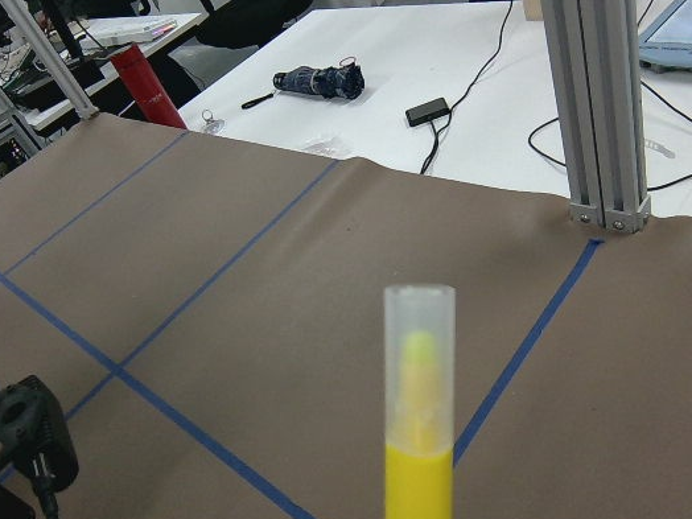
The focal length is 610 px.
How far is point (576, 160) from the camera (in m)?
0.555
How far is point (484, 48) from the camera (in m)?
1.202
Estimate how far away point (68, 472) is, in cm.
35.9
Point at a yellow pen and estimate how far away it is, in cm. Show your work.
Position in the image: (419, 309)
Edge pixels: (386, 427), (452, 427)
Span in pixels = 452 - 386 = 66 px
True span ~ 1.5 cm
Depth = focal length * true span / span in pixels = 610 * 1.5 / 66 = 13.9 cm
